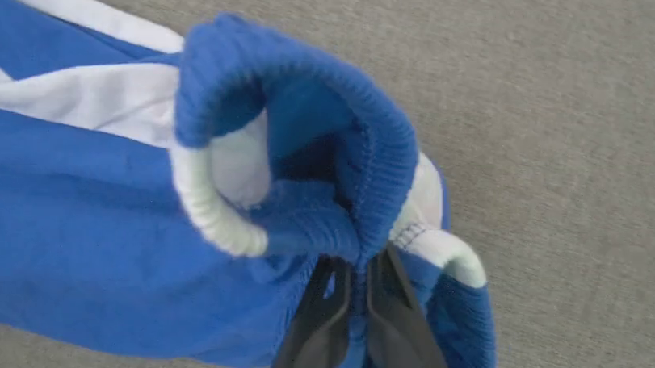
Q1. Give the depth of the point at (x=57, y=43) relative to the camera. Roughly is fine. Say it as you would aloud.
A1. seven inches

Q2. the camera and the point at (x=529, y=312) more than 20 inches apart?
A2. no

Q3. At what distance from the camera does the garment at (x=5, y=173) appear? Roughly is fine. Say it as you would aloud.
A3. seven inches

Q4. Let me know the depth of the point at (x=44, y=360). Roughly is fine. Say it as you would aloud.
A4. eight inches

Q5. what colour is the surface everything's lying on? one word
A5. Grey

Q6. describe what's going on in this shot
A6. Dark gripper fingers at the bottom edge are at a bunched-up part of a blue and white garment, with a ribbed band curling up towards the camera. The rest of the garment spreads out to the left over a plain greyish-brown woven surface.

